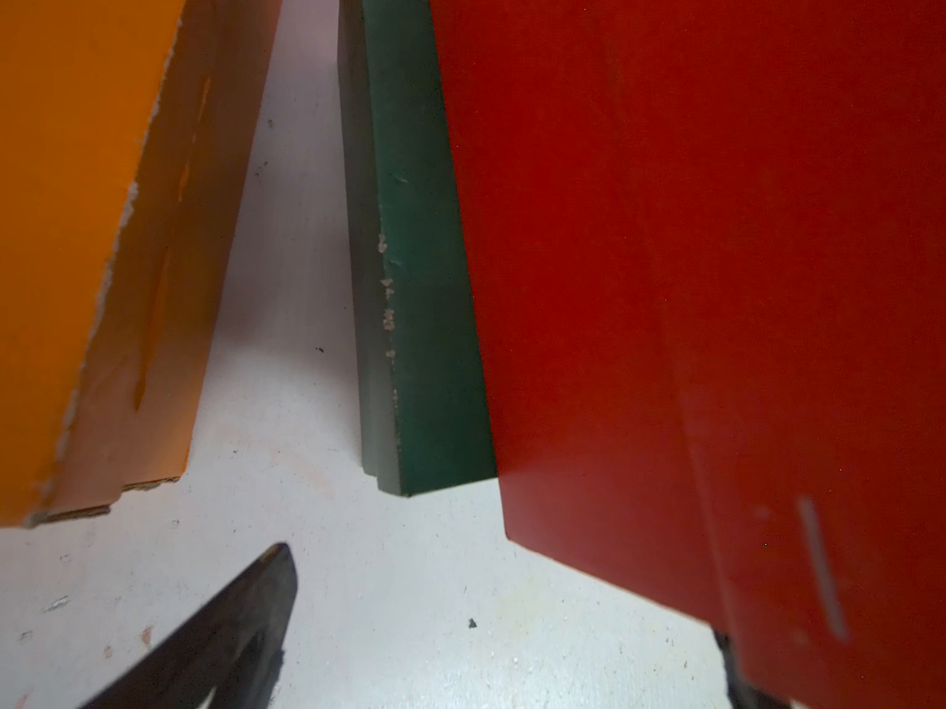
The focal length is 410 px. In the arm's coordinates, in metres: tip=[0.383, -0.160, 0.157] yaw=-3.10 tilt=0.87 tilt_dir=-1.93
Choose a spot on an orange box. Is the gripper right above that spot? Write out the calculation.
Orange box: at (84, 85)
Spot straight below the gripper: (379, 517)
Gap right in the picture ≈ -0.106 m
Gap up in the picture ≈ 0.108 m
Picture right, in the arm's axes = (cos(yaw), sin(yaw)) = (cos(-3.10), sin(-3.10)) = (-0.999, -0.042)
Picture up, in the arm's axes = (-sin(yaw), cos(yaw)) = (0.042, -0.999)
Move = gap right × picture right + gap up × picture up = -0.106 × (-0.999, -0.042) + 0.108 × (0.042, -0.999) = (0.110, -0.103) m
Target = tip + move = (0.383, -0.160) + (0.110, -0.103) = (0.493, -0.263) m
Length of the move = √(0.110² + (-0.103)²) = 0.151 m
Lined up (within 0.02 m)? 0.151 ≥ 0.02, so no
